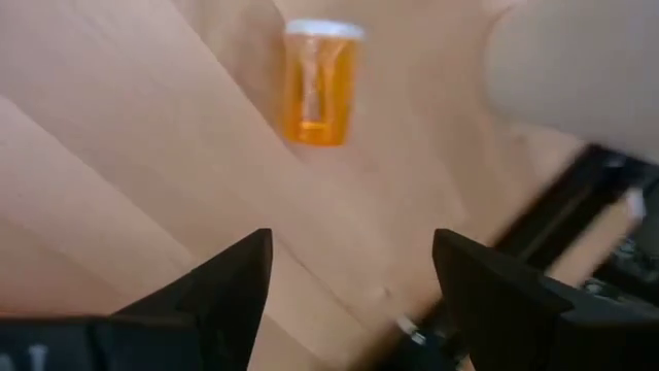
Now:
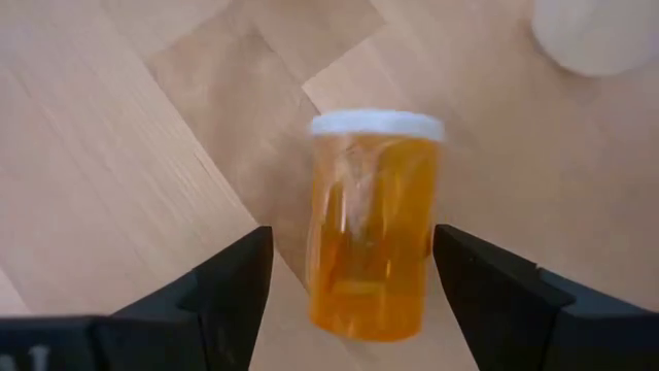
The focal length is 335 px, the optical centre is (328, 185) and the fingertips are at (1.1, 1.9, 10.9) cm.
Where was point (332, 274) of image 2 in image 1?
[299, 117]
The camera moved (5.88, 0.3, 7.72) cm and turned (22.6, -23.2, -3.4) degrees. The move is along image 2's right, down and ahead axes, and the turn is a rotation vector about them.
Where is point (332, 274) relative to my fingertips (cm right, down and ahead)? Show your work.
Match in image 1: (299, 117)
Lens distortion: small
Corrected for the turn = (299, 117) rotated by (-22.6, 23.2, 3.4) degrees = (441, 255)
Disparity in x = 441 - 332 = 109 px
Pixels from centre = 441 - 328 = 113 px
Depth = (focal length × move right - pixels from centre × move ahead) / disparity = (335 × 5.88 - 113 × 7.72) / 109 = (1969.8 - 872.36) / 109 = 1097.44 / 109 = 10.1 cm
Right of the camera = (x - centre x) × depth / focal length = (332 - 328) × 10.1 / 335 = 0.1 cm
Down from the camera = (y - centre y) × depth / focal length = (274 - 185) × 10.1 / 335 = 2.7 cm
Offset = (right, down, depth) - fingertips = (0.1, 2.7, 10.1) - (1.1, 1.9, 10.9) = (-1.0, 0.8, -0.8) cm
Between the fingers? yes
